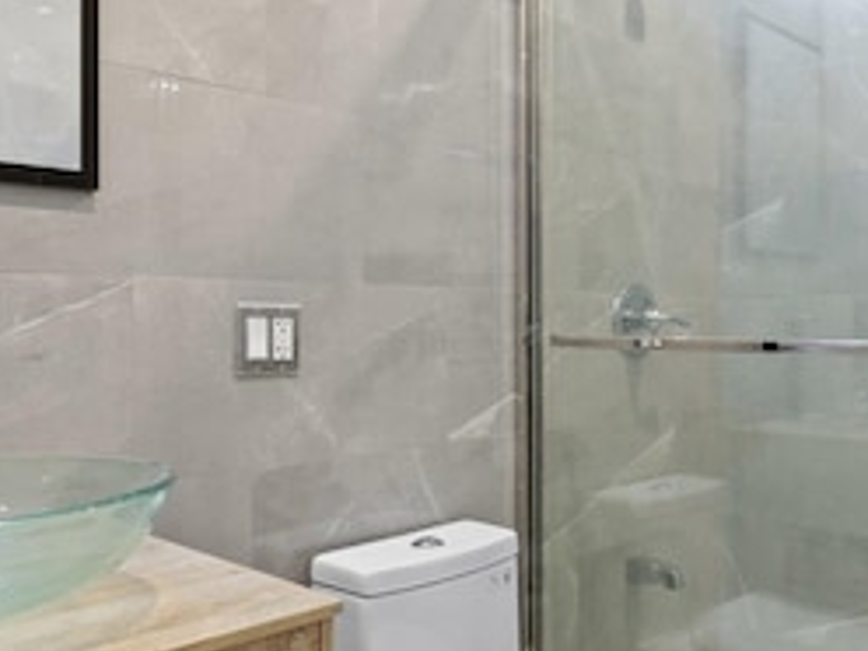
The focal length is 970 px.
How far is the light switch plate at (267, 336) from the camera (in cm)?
158.8
